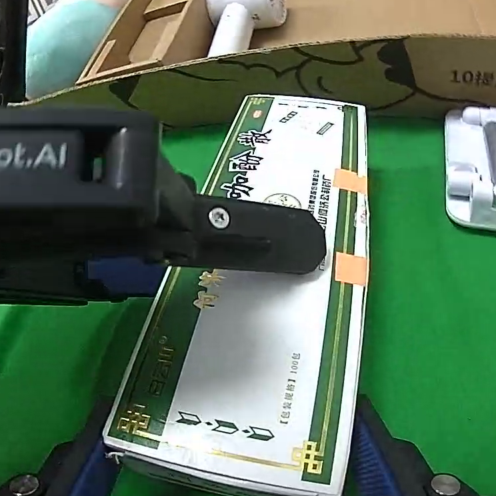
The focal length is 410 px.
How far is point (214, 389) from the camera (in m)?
0.102
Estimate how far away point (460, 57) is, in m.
0.174
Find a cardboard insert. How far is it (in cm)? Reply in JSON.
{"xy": [167, 7], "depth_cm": 31.4}
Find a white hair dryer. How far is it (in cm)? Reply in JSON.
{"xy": [241, 7], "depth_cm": 28.0}
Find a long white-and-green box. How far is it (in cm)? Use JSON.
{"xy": [281, 314], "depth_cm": 11.3}
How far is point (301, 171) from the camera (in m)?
0.150
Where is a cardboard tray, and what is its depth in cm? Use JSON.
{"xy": [434, 67], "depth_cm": 18.7}
